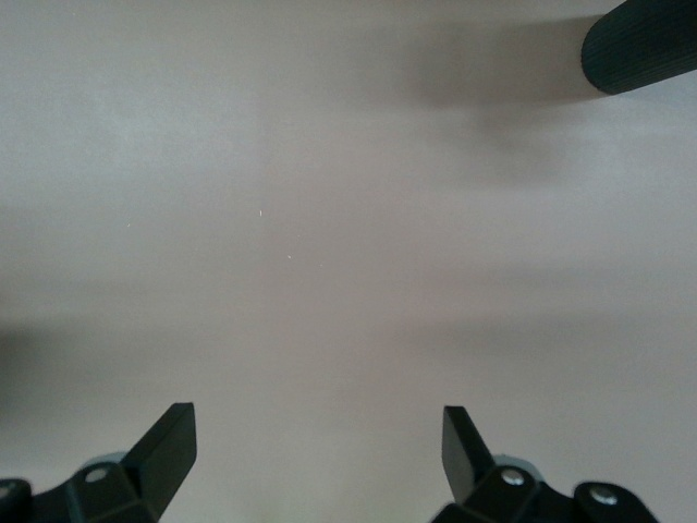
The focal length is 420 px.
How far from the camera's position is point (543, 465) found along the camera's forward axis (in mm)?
622

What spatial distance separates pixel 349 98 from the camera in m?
0.524

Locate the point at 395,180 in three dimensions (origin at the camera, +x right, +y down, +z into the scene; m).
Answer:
(0.057, -0.107, 0.543)

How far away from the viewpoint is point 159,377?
590 mm

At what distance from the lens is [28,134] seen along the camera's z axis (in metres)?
0.527

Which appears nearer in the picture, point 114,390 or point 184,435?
point 184,435

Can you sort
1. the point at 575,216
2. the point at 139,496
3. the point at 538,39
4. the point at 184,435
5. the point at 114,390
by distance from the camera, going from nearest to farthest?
the point at 139,496 → the point at 184,435 → the point at 538,39 → the point at 575,216 → the point at 114,390

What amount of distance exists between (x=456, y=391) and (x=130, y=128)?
56.0 centimetres

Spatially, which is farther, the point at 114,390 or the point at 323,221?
the point at 114,390

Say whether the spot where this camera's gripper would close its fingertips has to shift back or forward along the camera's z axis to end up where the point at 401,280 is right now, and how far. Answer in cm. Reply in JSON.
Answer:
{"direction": "forward", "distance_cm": 40.4}

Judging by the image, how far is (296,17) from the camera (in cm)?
50.7

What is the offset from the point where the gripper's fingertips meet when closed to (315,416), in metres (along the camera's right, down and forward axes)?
(-0.041, 0.160, 0.440)

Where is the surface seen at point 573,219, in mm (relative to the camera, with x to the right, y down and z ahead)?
(294, -58, 555)

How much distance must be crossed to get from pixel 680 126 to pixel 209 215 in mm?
617

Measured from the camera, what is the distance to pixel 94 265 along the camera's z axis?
559mm

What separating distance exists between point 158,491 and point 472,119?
521mm

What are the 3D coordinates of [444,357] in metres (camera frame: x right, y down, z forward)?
(0.131, 0.132, 0.589)

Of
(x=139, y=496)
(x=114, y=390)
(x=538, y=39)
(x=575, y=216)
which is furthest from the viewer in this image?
(x=114, y=390)

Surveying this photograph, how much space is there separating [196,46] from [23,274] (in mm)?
379

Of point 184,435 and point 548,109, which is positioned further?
point 548,109

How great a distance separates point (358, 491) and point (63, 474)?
1.433 ft

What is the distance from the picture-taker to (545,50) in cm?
51.7

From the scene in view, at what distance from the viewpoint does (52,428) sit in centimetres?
60.3

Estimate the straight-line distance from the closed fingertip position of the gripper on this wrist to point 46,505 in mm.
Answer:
89

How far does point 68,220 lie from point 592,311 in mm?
717

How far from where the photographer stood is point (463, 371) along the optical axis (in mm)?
593

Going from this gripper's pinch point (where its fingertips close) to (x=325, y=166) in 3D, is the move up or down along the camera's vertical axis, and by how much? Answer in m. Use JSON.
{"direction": "up", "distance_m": 0.184}
